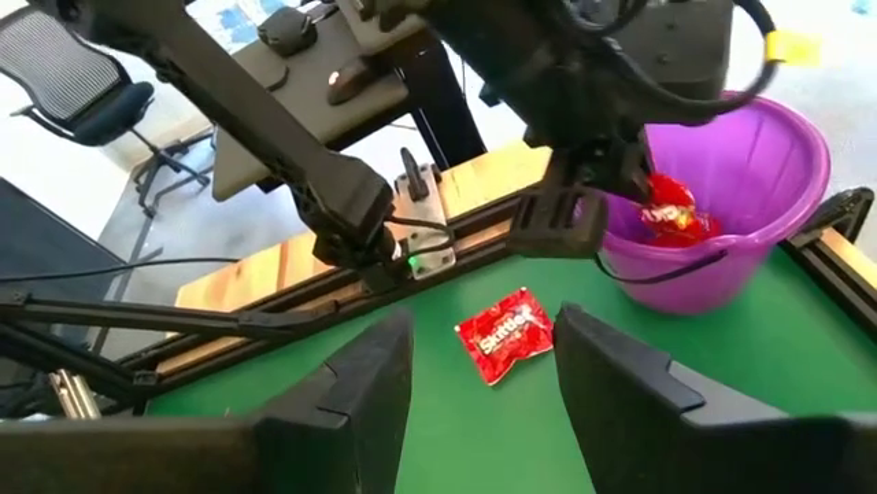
<question>Would a move to the left bring the gripper in line with the red candy packet at x=507, y=334? True or false?</question>
<answer>False.</answer>
<question>Figure out the distance from the fingertips to the purple bucket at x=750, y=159. I need it in cm. Roughly is fine. Write numbers in words.</question>
<answer>Thirty-four centimetres.</answer>
<question>How far ahead along the tool axis is the red candy packet at x=507, y=334 from the TCP (cm)? Roughly is fine. Write numbers in words.</question>
<answer>Twenty-seven centimetres.</answer>
